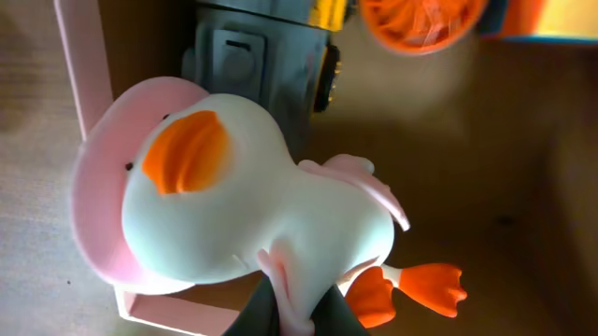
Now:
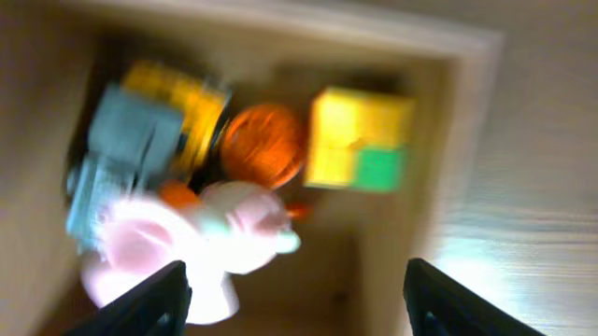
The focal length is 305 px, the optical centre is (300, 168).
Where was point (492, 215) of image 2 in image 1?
out of view
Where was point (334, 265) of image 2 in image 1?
[473, 181]
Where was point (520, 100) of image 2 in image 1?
out of view
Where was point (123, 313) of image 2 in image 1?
on the gripper
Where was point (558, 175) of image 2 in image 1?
out of view
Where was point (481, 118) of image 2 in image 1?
out of view
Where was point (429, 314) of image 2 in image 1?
on the gripper
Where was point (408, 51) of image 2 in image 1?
out of view
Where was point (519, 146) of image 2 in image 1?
out of view
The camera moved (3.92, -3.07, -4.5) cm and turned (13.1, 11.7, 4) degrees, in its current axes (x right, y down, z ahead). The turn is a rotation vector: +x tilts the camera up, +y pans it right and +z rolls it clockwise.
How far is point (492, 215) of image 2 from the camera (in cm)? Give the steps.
In image 1: out of view, so can't triangulate
Depth by eye: about 23.1 cm
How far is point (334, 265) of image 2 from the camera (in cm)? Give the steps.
In image 1: (473, 181)
Lens distortion: small
With the camera's turn undone = (473, 181) rotated by (-13.1, -11.7, -4) degrees = (405, 239)
Disparity in x = 405 - 334 = 71 px
Pixels from centre = 405 - 300 = 105 px
Depth = (focal length * move right - pixels from centre * move ahead) / disparity = (305 * 3.92 - 105 * (-4.5)) / 71 = (1195.6 - (-472.5)) / 71 = 1668.1 / 71 = 23.5 cm
